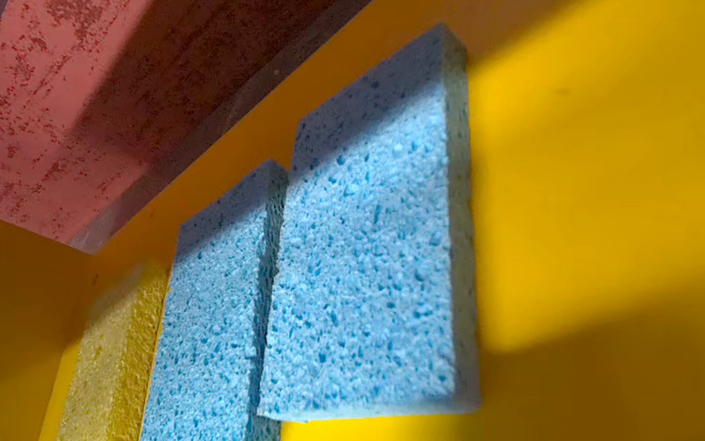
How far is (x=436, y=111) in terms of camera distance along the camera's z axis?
14.9cm

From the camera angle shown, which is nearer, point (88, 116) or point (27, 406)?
point (27, 406)

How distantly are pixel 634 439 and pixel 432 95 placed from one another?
0.340 feet

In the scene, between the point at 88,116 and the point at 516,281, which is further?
the point at 88,116

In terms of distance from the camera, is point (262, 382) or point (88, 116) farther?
point (88, 116)

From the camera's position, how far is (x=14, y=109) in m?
0.422

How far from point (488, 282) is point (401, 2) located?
0.135 meters

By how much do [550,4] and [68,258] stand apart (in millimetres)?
389

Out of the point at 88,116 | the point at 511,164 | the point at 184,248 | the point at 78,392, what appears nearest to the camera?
the point at 511,164

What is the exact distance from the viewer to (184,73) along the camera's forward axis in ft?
1.273

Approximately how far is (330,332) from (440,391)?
0.043 meters

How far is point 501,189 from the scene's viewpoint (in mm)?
136

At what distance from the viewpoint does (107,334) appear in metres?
0.266

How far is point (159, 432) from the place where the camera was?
0.601 feet

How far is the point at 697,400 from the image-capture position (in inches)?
3.45

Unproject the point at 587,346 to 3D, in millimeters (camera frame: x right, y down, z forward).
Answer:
(53, 27, 104)

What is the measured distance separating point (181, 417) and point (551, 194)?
15.1cm

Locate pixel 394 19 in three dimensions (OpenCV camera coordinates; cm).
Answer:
(1.8, -7.9, 21.2)

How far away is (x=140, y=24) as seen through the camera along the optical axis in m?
0.352

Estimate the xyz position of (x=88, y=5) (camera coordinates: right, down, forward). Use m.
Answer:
(-0.185, -0.138, 0.340)

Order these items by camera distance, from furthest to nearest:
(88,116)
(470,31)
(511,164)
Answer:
(88,116), (470,31), (511,164)

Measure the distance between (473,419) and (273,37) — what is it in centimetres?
31.2

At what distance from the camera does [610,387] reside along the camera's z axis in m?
0.098
